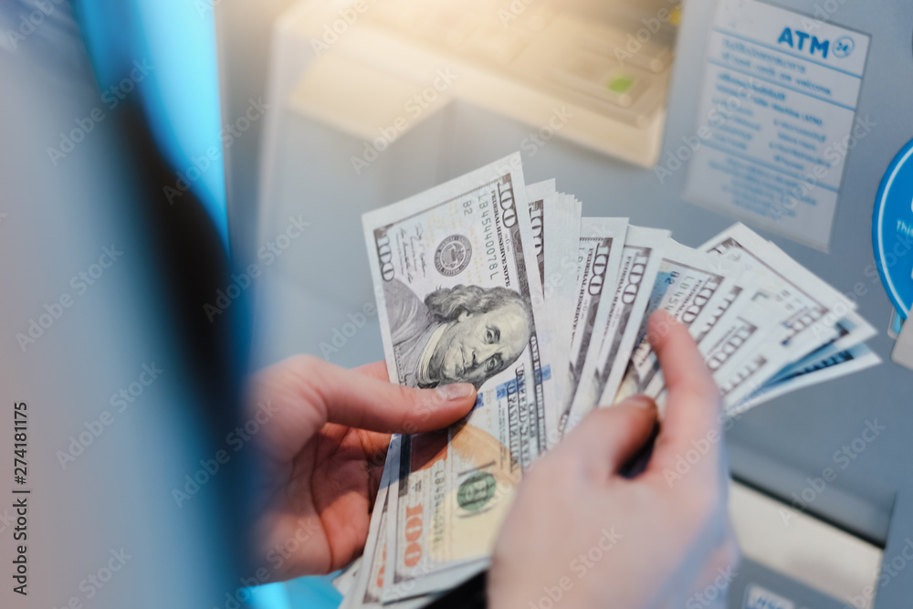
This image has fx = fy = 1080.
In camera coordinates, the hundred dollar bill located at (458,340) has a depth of 41cm.
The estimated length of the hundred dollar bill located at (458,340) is 16cm.
